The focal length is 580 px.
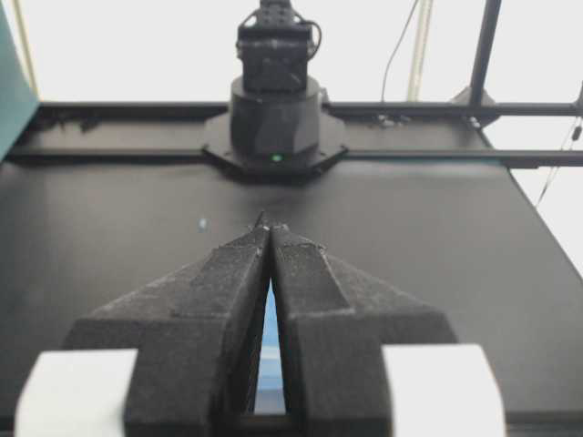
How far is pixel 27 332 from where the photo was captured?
0.09 m

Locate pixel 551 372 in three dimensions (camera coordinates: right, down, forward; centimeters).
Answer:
(4.3, 2.5, 9.1)

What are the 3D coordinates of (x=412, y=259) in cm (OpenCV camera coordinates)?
(3.1, 1.1, 13.7)

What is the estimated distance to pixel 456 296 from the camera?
113 mm

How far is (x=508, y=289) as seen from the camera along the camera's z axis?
10.8 cm

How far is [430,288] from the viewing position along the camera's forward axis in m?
0.13

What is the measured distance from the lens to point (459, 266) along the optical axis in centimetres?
12.3

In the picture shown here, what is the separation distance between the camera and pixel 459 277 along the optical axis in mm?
116

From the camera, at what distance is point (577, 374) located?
0.298 ft

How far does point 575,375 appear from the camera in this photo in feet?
0.30

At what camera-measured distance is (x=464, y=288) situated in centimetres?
11.0
